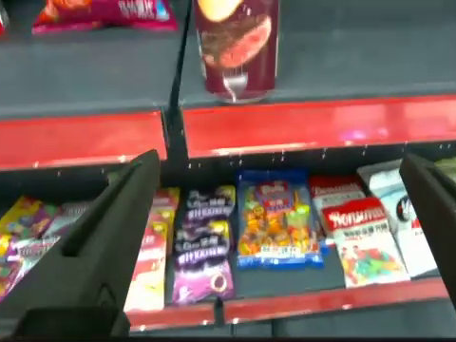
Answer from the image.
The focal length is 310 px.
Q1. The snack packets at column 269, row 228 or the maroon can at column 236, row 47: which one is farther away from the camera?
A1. snack packets

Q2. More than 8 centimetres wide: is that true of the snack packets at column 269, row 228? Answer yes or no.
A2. yes

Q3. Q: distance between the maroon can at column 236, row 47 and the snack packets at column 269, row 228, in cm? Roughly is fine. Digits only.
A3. 44

